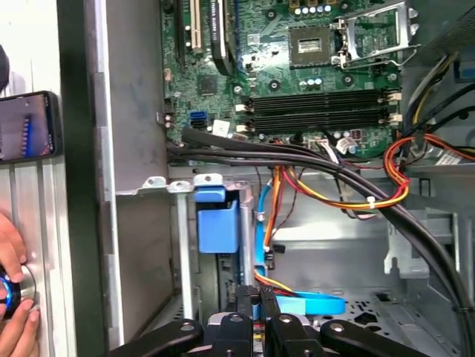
To bring the phone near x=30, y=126 to the middle of the view, should the viewport pan right or left? -> left
To group a napkin with the phone, which side of the photo, left or right, should it be placed on? -> left
